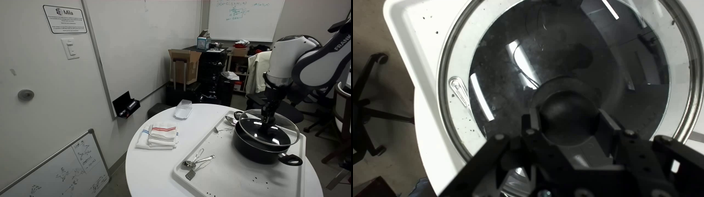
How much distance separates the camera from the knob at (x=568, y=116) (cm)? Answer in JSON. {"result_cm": 15.2}
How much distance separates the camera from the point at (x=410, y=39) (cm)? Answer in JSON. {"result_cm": 37.1}
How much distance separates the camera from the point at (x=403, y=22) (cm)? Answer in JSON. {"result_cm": 36.2}
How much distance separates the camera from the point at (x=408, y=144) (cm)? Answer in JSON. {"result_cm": 157.9}
